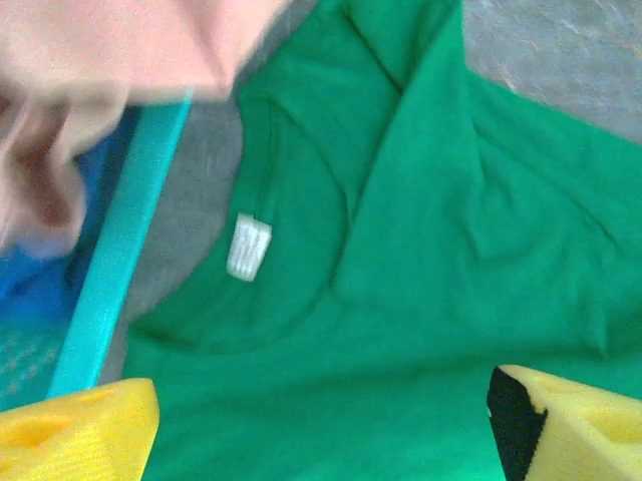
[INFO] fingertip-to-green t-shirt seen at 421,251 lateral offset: 0.061 m right
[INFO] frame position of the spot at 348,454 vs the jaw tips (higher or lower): lower
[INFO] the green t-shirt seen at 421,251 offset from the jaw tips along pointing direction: 0.144 m
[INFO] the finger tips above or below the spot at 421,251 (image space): below
